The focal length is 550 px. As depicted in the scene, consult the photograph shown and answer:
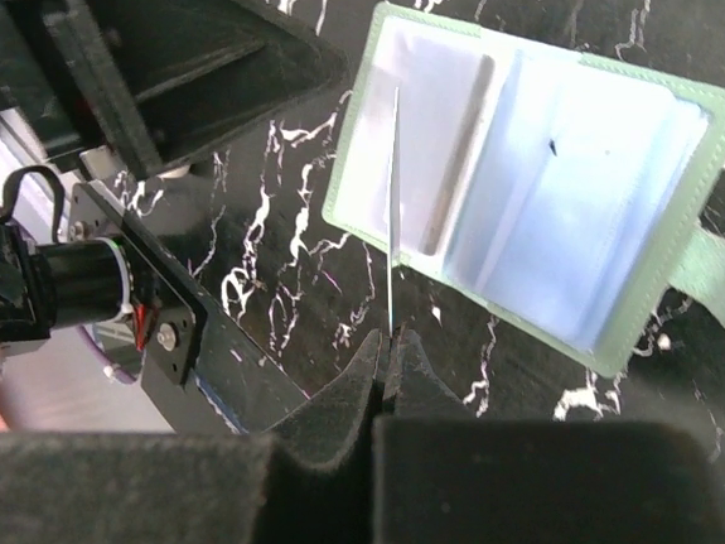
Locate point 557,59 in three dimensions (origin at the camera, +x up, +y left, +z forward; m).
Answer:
(0.077, -0.071, 0.193)

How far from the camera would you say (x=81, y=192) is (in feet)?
1.580

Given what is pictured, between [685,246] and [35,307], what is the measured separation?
377 mm

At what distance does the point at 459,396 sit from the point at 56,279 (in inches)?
11.58

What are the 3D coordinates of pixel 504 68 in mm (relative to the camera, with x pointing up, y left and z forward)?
(78, -55, 205)

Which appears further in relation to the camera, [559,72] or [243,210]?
[243,210]

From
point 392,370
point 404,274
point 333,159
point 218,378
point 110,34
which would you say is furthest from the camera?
point 218,378

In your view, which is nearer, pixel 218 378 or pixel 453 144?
pixel 453 144

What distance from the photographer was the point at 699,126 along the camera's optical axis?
164mm

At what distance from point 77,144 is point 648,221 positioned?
17.8 cm

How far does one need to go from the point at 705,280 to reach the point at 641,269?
20mm

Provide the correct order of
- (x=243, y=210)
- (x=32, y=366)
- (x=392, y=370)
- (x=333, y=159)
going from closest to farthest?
(x=392, y=370) → (x=333, y=159) → (x=243, y=210) → (x=32, y=366)

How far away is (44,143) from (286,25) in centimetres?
8.0

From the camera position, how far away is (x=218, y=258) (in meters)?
0.363

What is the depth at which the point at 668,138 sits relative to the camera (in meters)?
0.168

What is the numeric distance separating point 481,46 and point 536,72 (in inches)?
1.09

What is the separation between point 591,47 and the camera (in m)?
0.187

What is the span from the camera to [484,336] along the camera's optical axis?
0.763 feet

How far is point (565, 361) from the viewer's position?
0.208 m

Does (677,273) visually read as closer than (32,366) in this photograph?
Yes

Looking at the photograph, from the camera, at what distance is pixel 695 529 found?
0.028m

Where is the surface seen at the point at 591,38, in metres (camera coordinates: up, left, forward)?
(0.083, -0.082, 0.187)

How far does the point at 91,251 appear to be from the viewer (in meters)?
0.414
